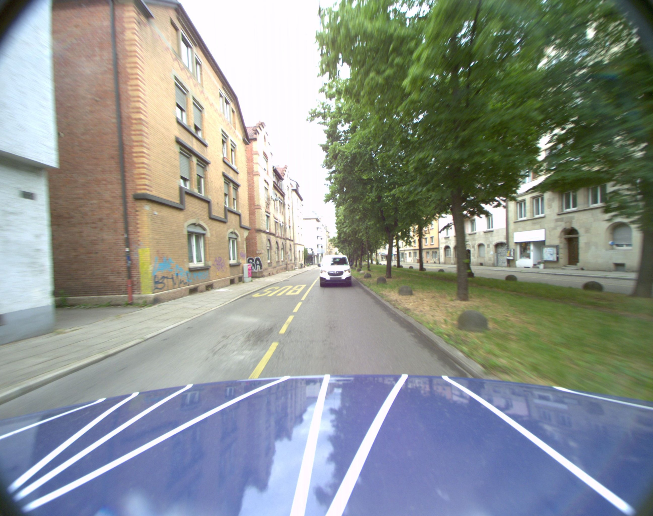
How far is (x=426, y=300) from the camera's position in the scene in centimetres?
780

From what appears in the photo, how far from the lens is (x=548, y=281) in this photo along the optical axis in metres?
13.5

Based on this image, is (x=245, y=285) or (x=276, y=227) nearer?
(x=245, y=285)

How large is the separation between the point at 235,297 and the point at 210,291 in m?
2.89

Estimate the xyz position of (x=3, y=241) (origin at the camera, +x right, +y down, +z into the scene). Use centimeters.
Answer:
(-653, -38, 462)

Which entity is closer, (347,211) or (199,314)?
(199,314)

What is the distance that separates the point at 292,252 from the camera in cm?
3711

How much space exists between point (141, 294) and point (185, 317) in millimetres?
2433

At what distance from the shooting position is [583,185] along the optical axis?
5.06 meters

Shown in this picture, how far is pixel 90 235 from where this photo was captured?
8.25 m

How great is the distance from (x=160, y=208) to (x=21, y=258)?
4560 millimetres

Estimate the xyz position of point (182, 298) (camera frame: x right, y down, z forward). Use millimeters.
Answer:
(-6319, 1625, 9935)

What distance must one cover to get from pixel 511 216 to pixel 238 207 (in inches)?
1027

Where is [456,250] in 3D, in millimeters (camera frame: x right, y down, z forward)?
(3480, -261, 6185)

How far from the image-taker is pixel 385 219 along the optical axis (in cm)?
1534

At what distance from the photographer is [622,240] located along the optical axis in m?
14.8

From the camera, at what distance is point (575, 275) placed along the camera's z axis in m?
15.1

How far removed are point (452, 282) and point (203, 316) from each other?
12.2 metres

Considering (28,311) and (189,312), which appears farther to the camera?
(189,312)

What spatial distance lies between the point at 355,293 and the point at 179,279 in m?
7.86

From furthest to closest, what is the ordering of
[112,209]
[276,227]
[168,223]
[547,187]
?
[276,227], [168,223], [112,209], [547,187]

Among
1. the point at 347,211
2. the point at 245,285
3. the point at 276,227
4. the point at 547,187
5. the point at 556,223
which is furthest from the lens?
the point at 276,227

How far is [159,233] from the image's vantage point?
29.1ft
